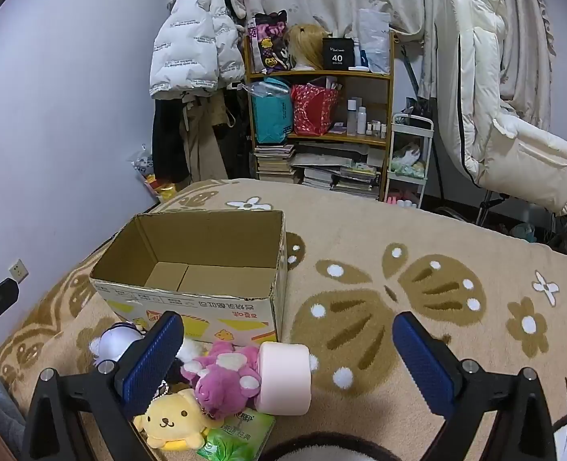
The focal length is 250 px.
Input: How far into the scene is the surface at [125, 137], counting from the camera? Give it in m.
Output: 1.080 m
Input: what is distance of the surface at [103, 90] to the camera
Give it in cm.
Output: 86.1 cm
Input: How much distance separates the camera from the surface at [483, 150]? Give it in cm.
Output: 56.0 cm
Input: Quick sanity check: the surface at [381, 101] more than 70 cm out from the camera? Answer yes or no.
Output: yes
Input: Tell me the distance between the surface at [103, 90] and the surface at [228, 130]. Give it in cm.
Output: 75.2 cm
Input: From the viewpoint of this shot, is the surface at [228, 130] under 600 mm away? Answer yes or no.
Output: no
